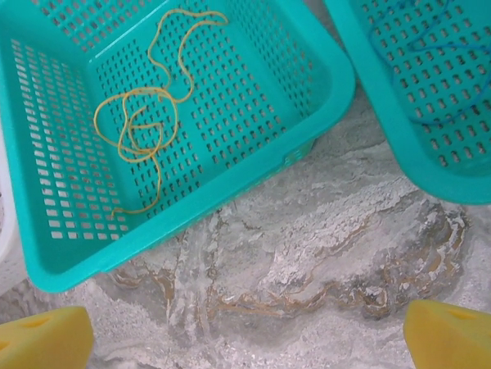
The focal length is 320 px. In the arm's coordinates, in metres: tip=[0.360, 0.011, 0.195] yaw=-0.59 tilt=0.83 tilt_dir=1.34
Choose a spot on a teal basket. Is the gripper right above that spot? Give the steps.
Teal basket: pixel (274, 78)
Going straight down, the gripper lands at: (327, 307)
Gap right in the image ≈ -0.027 m
Gap up in the image ≈ 0.208 m
Image right, in the arm's axes = (cos(yaw), sin(yaw)) = (cos(-0.59), sin(-0.59)) = (0.831, -0.556)
Image up, in the arm's axes = (-sin(yaw), cos(yaw)) = (0.556, 0.831)
Move = gap right · image right + gap up · image up = -0.027 · (0.831, -0.556) + 0.208 · (0.556, 0.831) = (0.093, 0.188) m
New position = tip + move = (0.360, 0.011) + (0.093, 0.188) = (0.453, 0.199) m
Distance to move = √(0.093² + 0.188²) = 0.210 m
Lined up (within 0.02 m)? 0.210 ≥ 0.02, so no
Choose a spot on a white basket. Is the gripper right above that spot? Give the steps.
White basket: pixel (2, 254)
Going straight down, the gripper lands at: (327, 307)
Gap right in the image ≈ -0.230 m
Gap up in the image ≈ 0.042 m
Image right, in the arm's axes = (cos(yaw), sin(yaw)) = (cos(-0.59), sin(-0.59)) = (0.831, -0.556)
Image up, in the arm's axes = (-sin(yaw), cos(yaw)) = (0.556, 0.831)
Move = gap right · image right + gap up · image up = -0.230 · (0.831, -0.556) + 0.042 · (0.556, 0.831) = (-0.168, 0.163) m
New position = tip + move = (0.360, 0.011) + (-0.168, 0.163) = (0.192, 0.174) m
Distance to move = √((-0.168)² + 0.163²) = 0.234 m
Lined up (within 0.02 m)? 0.234 ≥ 0.02, so no
